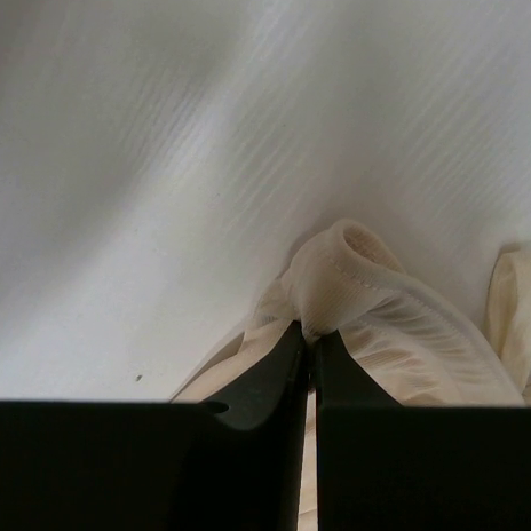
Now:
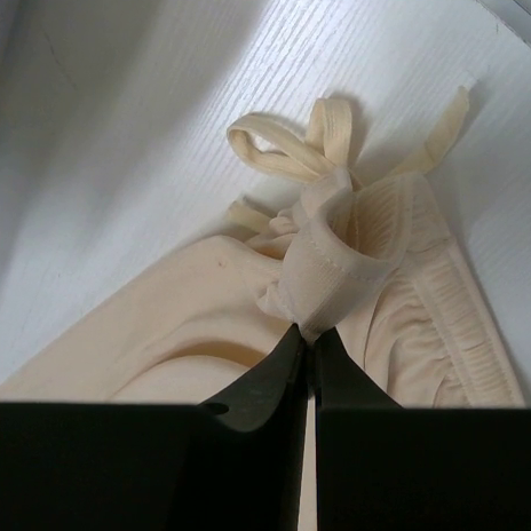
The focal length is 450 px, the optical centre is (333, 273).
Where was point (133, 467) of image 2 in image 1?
on the gripper
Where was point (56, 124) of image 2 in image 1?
out of view
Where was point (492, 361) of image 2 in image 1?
hidden
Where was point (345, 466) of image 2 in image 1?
on the gripper
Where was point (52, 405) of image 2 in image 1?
on the gripper
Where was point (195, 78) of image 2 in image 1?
[108, 160]
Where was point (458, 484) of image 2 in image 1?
on the gripper
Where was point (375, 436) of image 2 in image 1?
on the gripper
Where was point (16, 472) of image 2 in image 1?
on the gripper
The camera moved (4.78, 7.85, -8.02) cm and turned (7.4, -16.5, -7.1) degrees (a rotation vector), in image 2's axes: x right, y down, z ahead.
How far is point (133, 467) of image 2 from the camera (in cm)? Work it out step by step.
Same point in image 1: it moves with the camera, so can't triangulate
Depth: about 3.1 cm
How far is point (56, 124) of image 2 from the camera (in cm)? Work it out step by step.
Same point in image 1: out of view, so can't triangulate
Depth: about 25.3 cm
